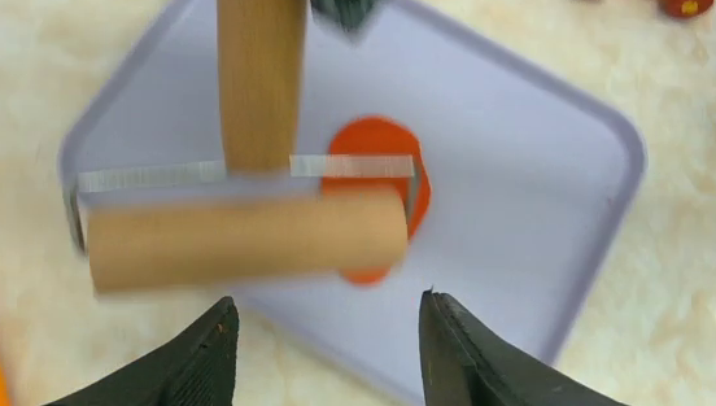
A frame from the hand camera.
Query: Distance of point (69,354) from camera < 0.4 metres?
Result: Yes.
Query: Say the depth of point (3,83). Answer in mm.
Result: Roughly 342 millimetres.
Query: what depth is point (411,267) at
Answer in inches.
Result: Roughly 13.0 inches.
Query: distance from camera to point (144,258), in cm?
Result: Roughly 17.0 centimetres.
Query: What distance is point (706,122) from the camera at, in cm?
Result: Roughly 37.7 centimetres.
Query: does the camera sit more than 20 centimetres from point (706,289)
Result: Yes.
